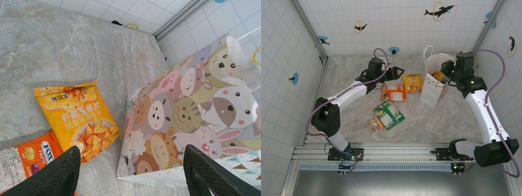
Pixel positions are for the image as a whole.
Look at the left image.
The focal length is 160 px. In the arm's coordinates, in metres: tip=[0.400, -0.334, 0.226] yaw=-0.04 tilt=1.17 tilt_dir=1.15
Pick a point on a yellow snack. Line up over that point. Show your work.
Yellow snack: pixel (77, 116)
Spot straight below the gripper: (36, 179)
Gap right in the picture ≈ 0.037 m
Gap up in the picture ≈ 0.106 m
Picture right, in the arm's axes = (cos(yaw), sin(yaw)) = (cos(-0.04), sin(-0.04)) = (0.999, -0.040)
Picture up, in the arm's axes = (-sin(yaw), cos(yaw)) = (0.040, 0.999)
Move = gap right × picture right + gap up × picture up = 0.037 × (0.999, -0.040) + 0.106 × (0.040, 0.999) = (0.041, 0.104) m
Target = tip + move = (0.400, -0.334) + (0.041, 0.104) = (0.441, -0.230) m
Distance to move = √(0.041² + 0.104²) = 0.112 m
Lined up before moving (within 0.02 m)? 0.112 ≥ 0.02, so no
